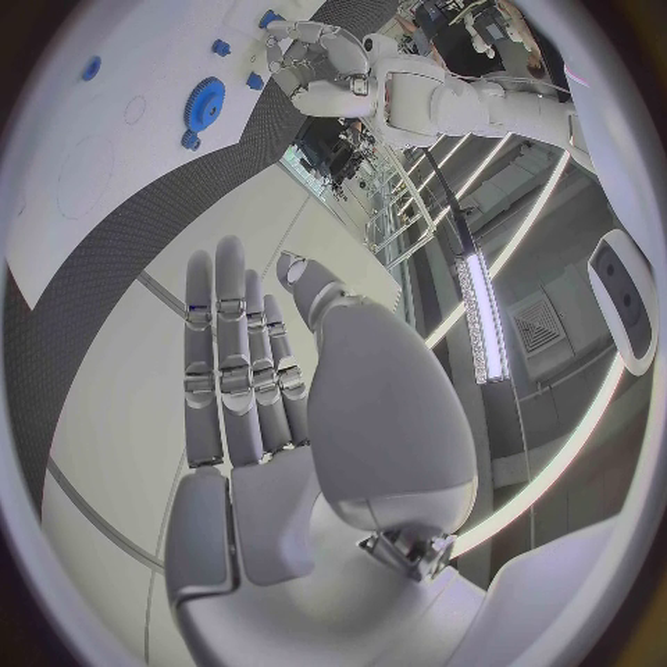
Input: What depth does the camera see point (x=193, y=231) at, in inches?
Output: 38.7
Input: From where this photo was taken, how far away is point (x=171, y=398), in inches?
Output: 34.6
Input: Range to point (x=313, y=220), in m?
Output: 1.381
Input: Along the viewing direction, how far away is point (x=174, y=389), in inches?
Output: 35.1
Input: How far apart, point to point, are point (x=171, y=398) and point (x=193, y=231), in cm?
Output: 85.8
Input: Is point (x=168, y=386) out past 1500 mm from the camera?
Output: Nope
